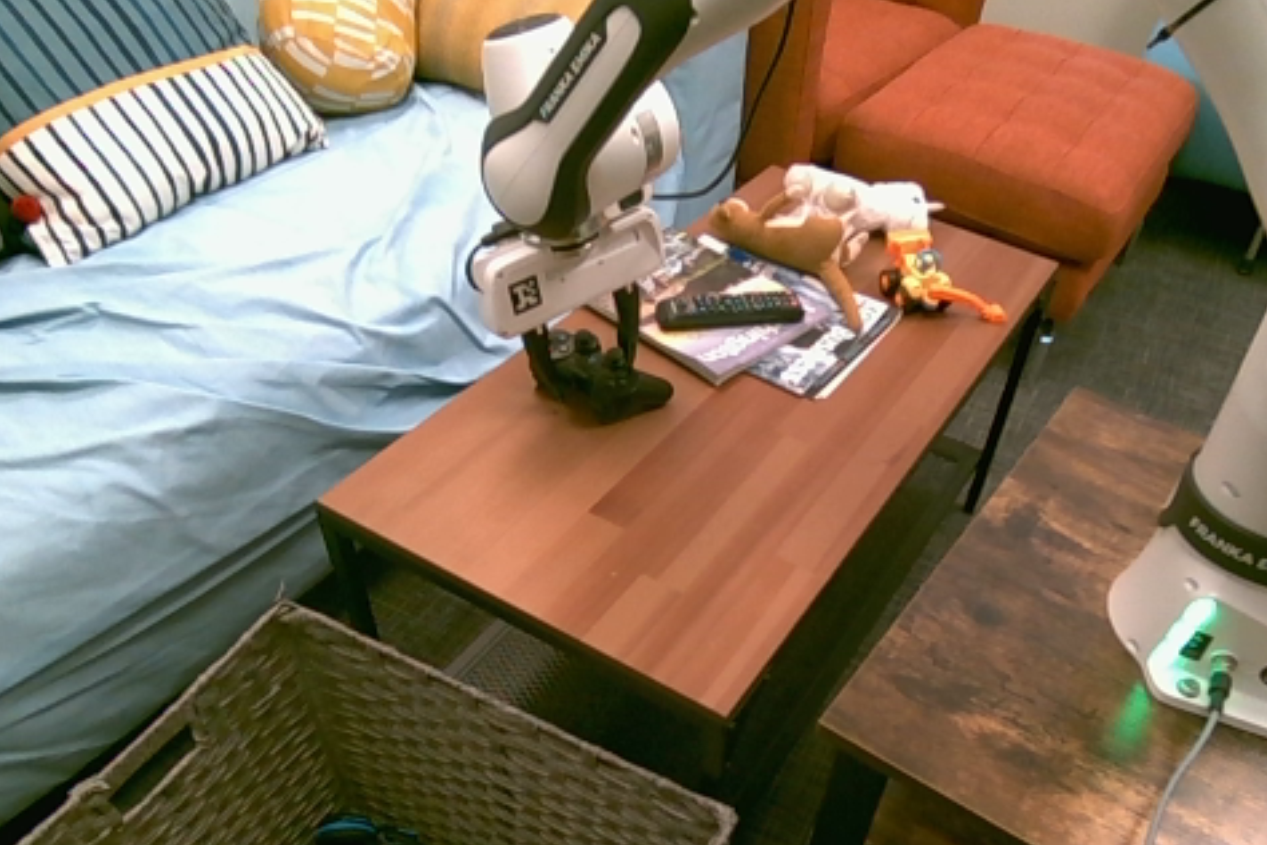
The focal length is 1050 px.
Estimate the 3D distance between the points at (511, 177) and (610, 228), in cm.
20.3
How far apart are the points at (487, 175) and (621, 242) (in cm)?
22.2
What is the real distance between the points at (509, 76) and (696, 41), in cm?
23.2
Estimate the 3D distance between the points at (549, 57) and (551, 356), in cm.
28.0
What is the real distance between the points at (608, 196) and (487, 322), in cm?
21.0
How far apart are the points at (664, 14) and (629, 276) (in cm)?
37.7
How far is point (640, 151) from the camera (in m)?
0.842
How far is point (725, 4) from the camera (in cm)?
68.0
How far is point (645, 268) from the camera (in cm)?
105.1
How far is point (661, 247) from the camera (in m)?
1.047
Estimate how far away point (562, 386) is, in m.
1.069
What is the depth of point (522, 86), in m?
0.863
